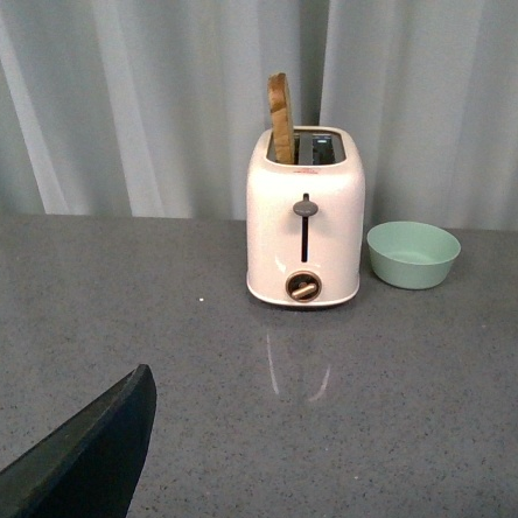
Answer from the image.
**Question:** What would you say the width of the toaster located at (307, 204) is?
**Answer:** Somewhere near 122 millimetres.

